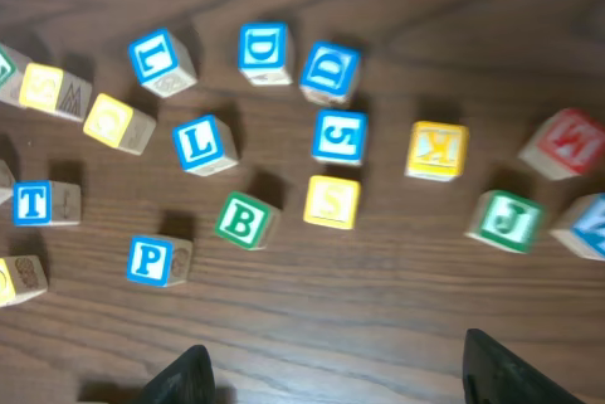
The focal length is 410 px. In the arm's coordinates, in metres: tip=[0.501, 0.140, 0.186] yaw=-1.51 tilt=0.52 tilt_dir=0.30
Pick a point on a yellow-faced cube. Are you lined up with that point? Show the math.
Yellow-faced cube: at (332, 198)
Where the gripper would land: (363, 293)
Offset right in the image ≈ -0.017 m
Offset up in the image ≈ 0.061 m
Image right, in the arm's axes = (cos(yaw), sin(yaw)) = (cos(-1.51), sin(-1.51)) = (0.061, -0.998)
Image up, in the arm's axes = (-sin(yaw), cos(yaw)) = (0.998, 0.061)
Move = offset right · image right + offset up · image up = -0.017 · (0.061, -0.998) + 0.061 · (0.998, 0.061) = (0.060, 0.021) m
Goal = tip + move = (0.501, 0.140) + (0.060, 0.021) = (0.561, 0.161) m
Distance to move = √(0.060² + 0.021²) = 0.064 m
Lined up (within 0.02 m)? 0.064 ≥ 0.02, so no
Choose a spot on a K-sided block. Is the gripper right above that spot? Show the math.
K-sided block: at (600, 228)
Where the gripper would land: (363, 293)
Offset right in the image ≈ 0.138 m
Offset up in the image ≈ 0.042 m
Image right, in the arm's axes = (cos(yaw), sin(yaw)) = (cos(-1.51), sin(-1.51)) = (0.061, -0.998)
Image up, in the arm's axes = (-sin(yaw), cos(yaw)) = (0.998, 0.061)
Move = offset right · image right + offset up · image up = 0.138 · (0.061, -0.998) + 0.042 · (0.998, 0.061) = (0.050, -0.135) m
Goal = tip + move = (0.501, 0.140) + (0.050, -0.135) = (0.551, 0.005) m
Distance to move = √(0.050² + (-0.135)²) = 0.144 m
Lined up (within 0.02 m)? 0.144 ≥ 0.02, so no
